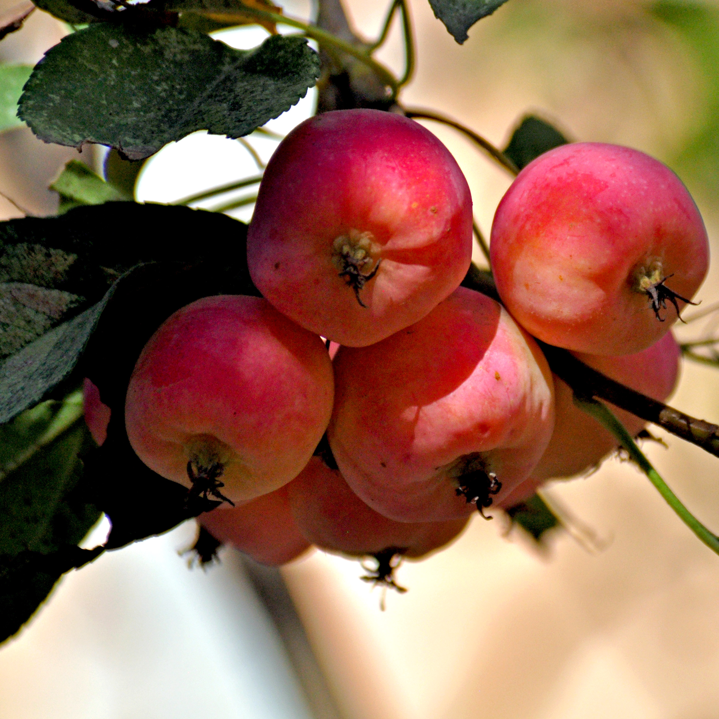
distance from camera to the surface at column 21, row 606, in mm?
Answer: 193 mm
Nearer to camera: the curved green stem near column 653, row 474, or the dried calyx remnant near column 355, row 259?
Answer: The dried calyx remnant
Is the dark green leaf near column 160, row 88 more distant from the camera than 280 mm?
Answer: No
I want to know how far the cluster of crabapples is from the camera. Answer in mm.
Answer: 159 mm
